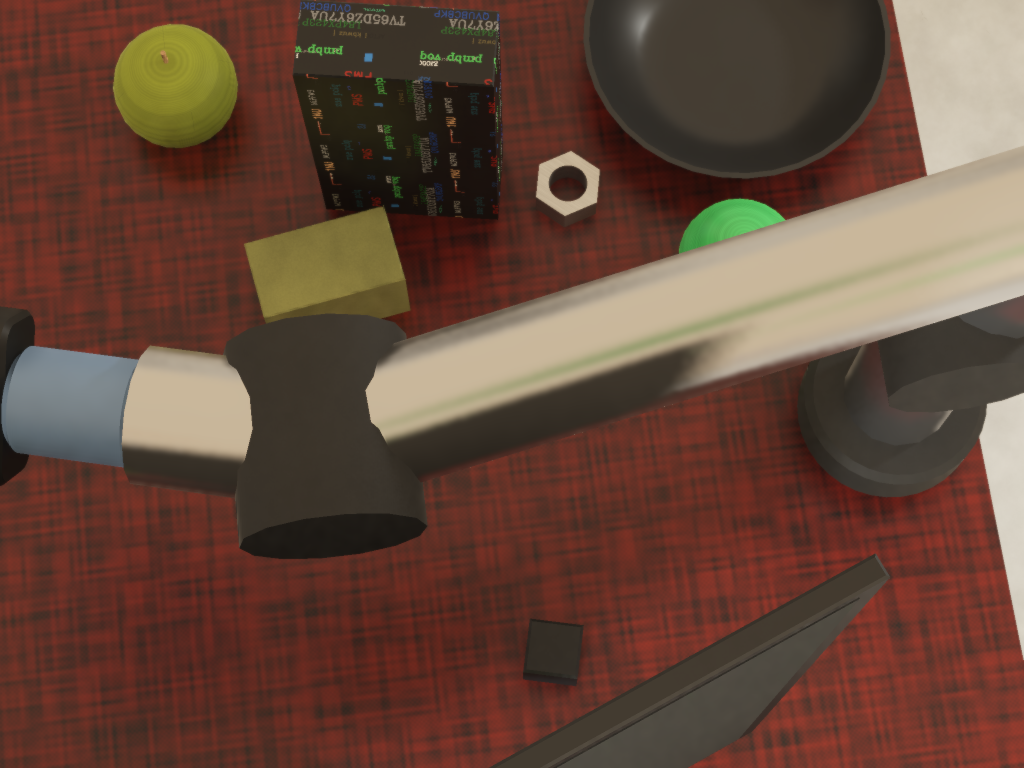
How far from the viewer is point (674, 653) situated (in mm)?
1012

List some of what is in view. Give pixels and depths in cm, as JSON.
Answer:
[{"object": "nut", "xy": [567, 170], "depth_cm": 107.6}, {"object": "bowl", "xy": [738, 77], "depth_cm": 109.7}]

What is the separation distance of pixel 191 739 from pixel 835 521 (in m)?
0.342

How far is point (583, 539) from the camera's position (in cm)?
102.9

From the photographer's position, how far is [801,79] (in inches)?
43.18

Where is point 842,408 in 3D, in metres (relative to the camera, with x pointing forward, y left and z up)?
(1.011, -0.165, -0.012)

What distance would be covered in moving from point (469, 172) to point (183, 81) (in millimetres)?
157

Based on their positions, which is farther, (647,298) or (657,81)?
(657,81)

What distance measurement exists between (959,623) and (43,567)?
46.4cm

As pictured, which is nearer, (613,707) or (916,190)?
(613,707)

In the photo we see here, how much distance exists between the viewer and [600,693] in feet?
3.301

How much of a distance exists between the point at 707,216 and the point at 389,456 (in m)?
0.341

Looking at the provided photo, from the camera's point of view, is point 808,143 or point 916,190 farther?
point 808,143

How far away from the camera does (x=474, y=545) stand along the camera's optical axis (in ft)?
3.373

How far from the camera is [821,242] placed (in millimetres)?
733

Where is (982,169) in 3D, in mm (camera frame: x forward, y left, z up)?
(739, -172, 78)

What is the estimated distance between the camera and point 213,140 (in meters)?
1.093

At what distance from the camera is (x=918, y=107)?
2.014 metres
